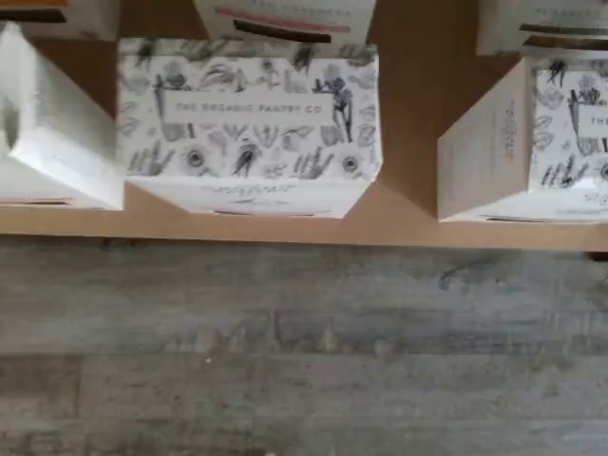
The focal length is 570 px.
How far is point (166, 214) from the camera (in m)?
0.441
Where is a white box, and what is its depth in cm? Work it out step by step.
Position in the image: (252, 128)
Edge pixels: (118, 124), (379, 132)
Apparent size = sqrt((379 - 118)^2 + (132 - 124)^2) = 261 px
Physical size: about 11.9 cm
Depth = focal length * physical size / apparent size = 570 * 11.9 / 261 = 26.0 cm
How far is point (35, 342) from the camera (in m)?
0.498
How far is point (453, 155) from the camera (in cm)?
39.6
